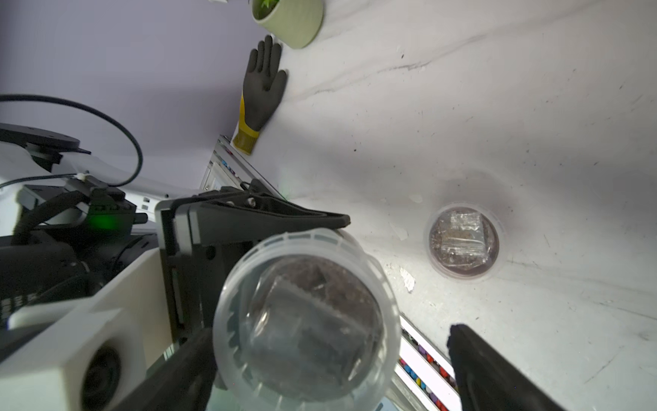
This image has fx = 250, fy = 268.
From the look of it, the spot at (555, 296) is 24 centimetres from the camera.
The scene depth at the seed container at (306, 327) is 10 centimetres.
The distance between the lens and the spot at (359, 70) is 40 centimetres.
Between the spot at (129, 347) and the spot at (296, 80), the one lying at greater depth is the spot at (296, 80).
Between the seed container at (306, 327) and the spot at (296, 80), the distance is 48 centimetres.
